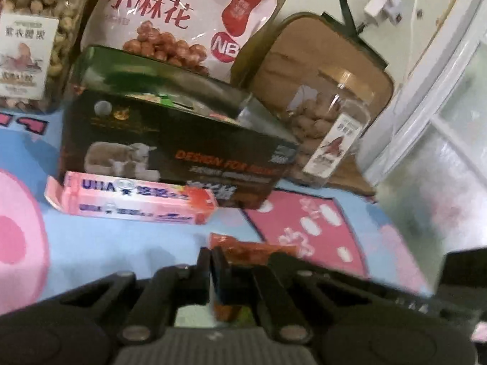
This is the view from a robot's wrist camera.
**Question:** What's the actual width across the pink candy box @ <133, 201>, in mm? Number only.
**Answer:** 29

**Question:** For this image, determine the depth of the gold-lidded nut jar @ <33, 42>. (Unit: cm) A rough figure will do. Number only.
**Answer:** 17

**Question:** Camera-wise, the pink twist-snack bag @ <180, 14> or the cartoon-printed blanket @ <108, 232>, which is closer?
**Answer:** cartoon-printed blanket

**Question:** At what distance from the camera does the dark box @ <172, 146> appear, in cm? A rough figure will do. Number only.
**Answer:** 18

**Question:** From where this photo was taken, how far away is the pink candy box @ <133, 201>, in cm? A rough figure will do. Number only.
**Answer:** 18

